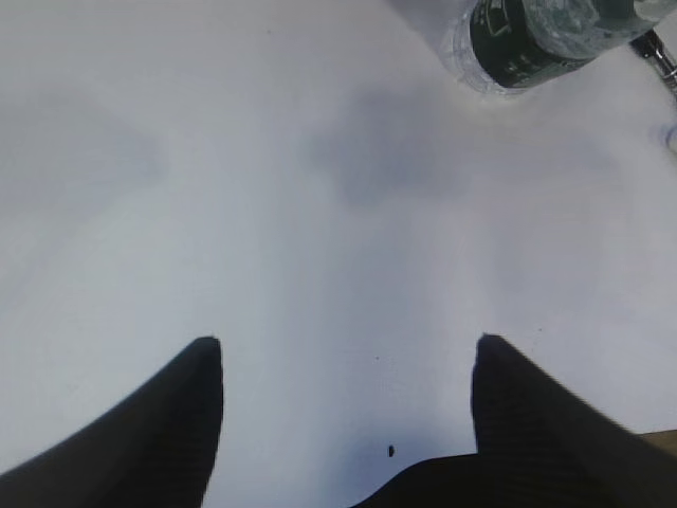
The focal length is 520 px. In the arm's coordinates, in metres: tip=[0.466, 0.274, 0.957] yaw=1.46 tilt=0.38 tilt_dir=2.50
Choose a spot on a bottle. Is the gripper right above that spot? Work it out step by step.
Bottle: at (509, 47)
Where the gripper would land: (280, 278)
Error right in the image ~ 0.107 m
Error up in the image ~ 0.122 m
Image right, in the arm's axes = (cos(yaw), sin(yaw)) = (cos(1.46), sin(1.46)) = (0.111, 0.994)
Image up, in the arm's axes = (-sin(yaw), cos(yaw)) = (-0.994, 0.111)
Move = error right * image right + error up * image up = 0.107 * (0.111, 0.994) + 0.122 * (-0.994, 0.111) = (-0.109, 0.120) m
New position = tip + move = (0.466, 0.274) + (-0.109, 0.120) = (0.357, 0.394) m
Distance to move = sqrt((-0.109)**2 + 0.120**2) = 0.162 m
Lined up (within 0.02 m)? 0.162 >= 0.02, so no
